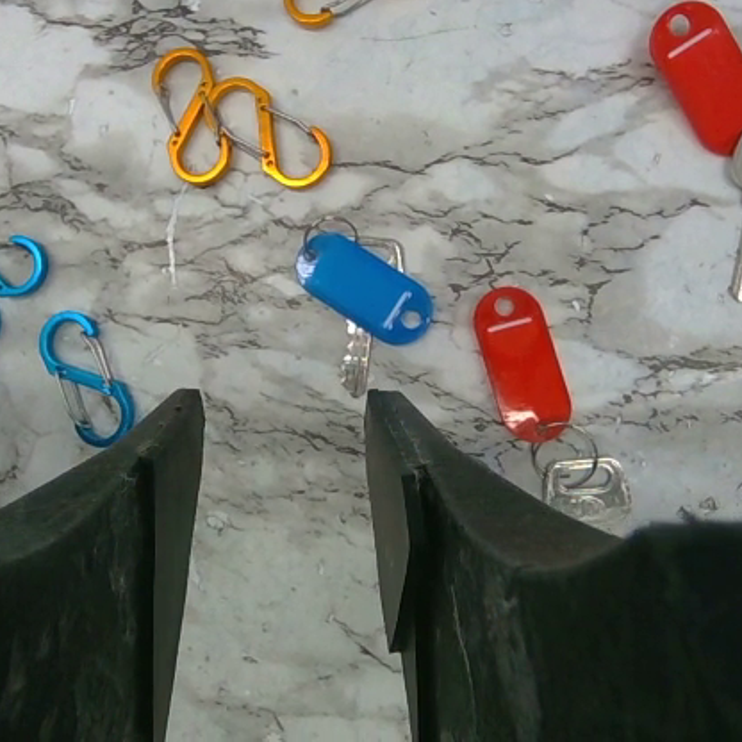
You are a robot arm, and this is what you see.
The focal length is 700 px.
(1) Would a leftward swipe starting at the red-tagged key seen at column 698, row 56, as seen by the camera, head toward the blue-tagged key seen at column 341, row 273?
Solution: yes
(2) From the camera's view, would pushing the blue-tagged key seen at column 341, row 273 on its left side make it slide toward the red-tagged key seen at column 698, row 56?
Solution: yes
